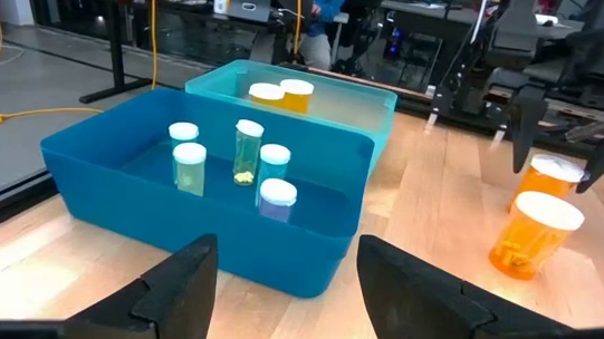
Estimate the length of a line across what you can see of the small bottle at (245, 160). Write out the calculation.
Physical size ≈ 7.0 cm
Endpoints: (242, 185), (251, 120)
Size in pixels = √((251 − 242)² + (185 − 120)²) = 66 px
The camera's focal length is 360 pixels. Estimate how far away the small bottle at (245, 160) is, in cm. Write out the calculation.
Depth = focal length × physical size / size in pixels = 360 × 7.0 / 66 = 38.2 cm
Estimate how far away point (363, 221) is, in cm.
35.9
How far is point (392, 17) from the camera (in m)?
1.01
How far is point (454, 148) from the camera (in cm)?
54.2
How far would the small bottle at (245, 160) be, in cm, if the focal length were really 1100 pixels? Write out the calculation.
Depth = focal length × physical size / size in pixels = 1100 × 7.0 / 66 = 116.7 cm
